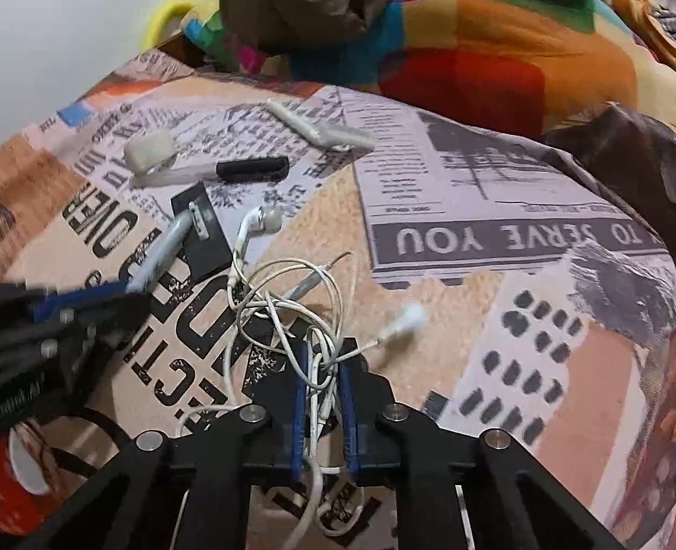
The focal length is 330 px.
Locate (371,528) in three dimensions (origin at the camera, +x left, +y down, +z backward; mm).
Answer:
(-14, 93, -94)

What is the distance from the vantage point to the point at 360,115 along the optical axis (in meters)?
0.221

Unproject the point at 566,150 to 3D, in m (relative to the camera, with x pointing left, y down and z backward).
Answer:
(-0.199, -0.105, -0.220)

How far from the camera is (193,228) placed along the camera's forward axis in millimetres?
177

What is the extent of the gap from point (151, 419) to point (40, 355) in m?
0.064

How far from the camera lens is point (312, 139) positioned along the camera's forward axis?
20.5cm

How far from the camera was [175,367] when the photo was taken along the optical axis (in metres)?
0.135

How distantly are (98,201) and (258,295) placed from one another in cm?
18.8

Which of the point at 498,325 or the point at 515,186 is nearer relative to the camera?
the point at 498,325

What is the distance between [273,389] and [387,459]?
0.041 meters

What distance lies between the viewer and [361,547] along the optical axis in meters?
0.091

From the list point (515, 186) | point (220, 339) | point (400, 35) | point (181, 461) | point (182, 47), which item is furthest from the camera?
point (182, 47)

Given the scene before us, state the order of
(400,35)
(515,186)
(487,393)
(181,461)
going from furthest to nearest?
(400,35) > (515,186) > (487,393) > (181,461)

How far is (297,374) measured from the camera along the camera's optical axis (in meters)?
0.100

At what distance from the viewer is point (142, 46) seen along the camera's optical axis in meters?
0.822

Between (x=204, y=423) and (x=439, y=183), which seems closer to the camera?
(x=204, y=423)

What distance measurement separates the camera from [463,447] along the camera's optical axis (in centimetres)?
7.0

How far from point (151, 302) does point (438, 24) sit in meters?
0.335

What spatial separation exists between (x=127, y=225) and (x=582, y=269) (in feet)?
0.918

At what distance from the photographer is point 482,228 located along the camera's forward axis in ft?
0.520

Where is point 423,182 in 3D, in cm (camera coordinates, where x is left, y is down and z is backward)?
(-4.9, -5.2, -17.9)

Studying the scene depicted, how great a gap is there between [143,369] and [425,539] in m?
0.144
